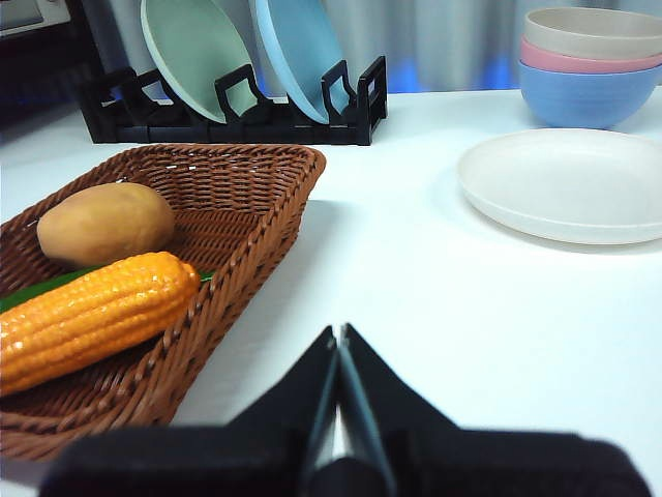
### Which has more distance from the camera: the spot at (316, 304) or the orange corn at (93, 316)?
The spot at (316, 304).

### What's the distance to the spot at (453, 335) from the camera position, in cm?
27.8 centimeters.

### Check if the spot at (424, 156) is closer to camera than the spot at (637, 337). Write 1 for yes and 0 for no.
0

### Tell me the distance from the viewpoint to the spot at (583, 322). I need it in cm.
27.7 centimeters.

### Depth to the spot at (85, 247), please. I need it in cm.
29.6 centimeters.

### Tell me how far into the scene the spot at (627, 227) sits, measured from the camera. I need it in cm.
31.2 centimeters.

